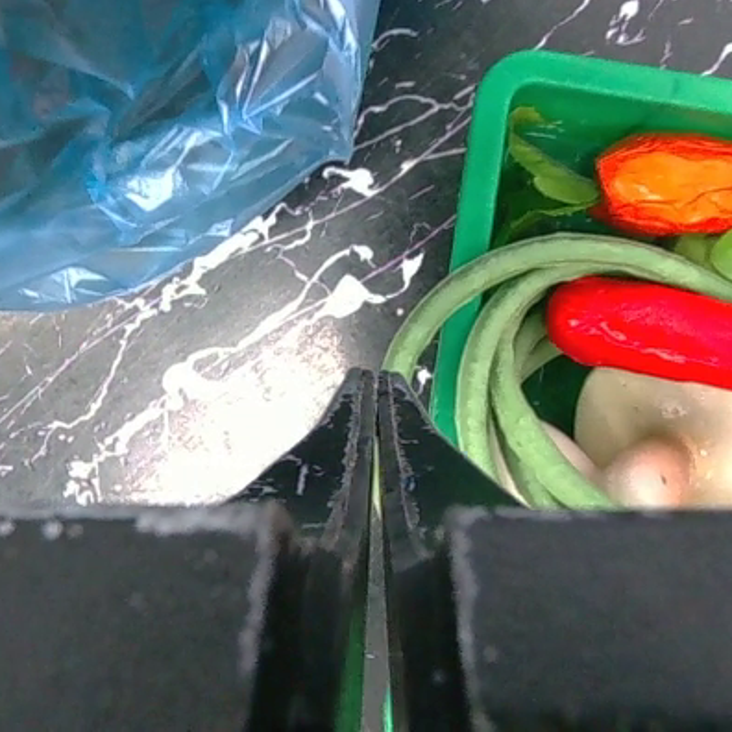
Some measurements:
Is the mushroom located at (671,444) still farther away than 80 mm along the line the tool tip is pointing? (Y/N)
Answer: N.
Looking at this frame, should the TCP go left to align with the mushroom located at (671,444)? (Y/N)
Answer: N.
